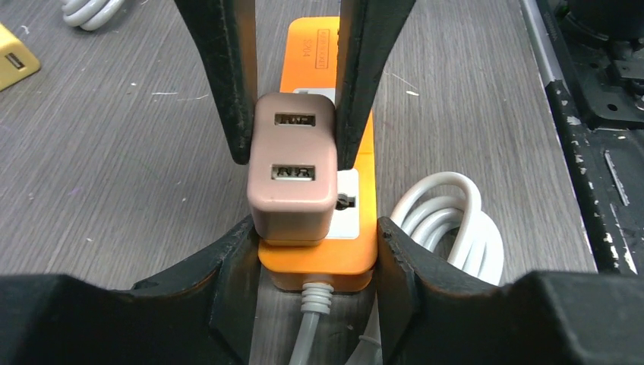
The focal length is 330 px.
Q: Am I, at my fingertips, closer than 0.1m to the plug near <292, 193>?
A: yes
